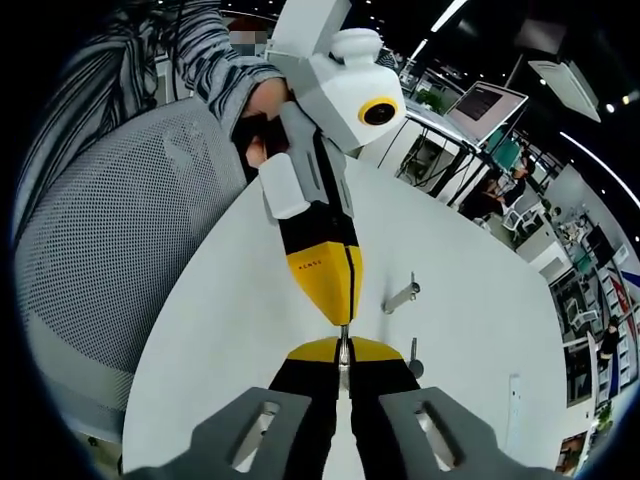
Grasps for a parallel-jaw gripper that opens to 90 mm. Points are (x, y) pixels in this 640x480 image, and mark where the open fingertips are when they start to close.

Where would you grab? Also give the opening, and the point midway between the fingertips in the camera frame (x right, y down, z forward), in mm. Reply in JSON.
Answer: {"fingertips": [[380, 293], [419, 302]], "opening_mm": 57, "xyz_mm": [80, 63, 234]}

